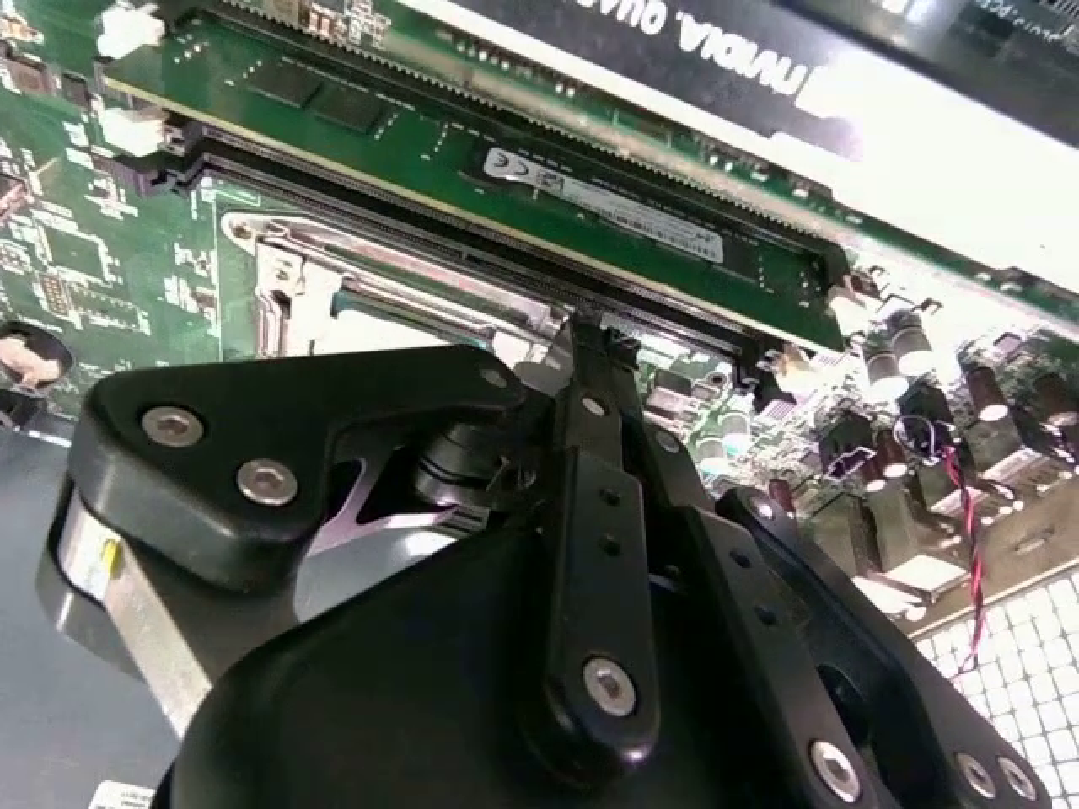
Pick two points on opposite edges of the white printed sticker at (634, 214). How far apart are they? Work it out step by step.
True span ≈ 4.8 cm
Endpoints: (484, 158), (724, 249)
Span in pixels = sqrt((724 - 484)^2 + (249 - 158)^2) = 257 px
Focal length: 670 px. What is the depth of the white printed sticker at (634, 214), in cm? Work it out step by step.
Depth = focal length * true span / span in pixels = 670 * 4.8 / 257 = 12.5 cm
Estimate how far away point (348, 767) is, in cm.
5.2
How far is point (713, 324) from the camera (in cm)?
16.3
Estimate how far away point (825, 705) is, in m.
0.072
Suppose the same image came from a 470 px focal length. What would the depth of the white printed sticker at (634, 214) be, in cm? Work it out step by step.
Depth = focal length * true span / span in pixels = 470 * 4.8 / 257 = 8.8 cm
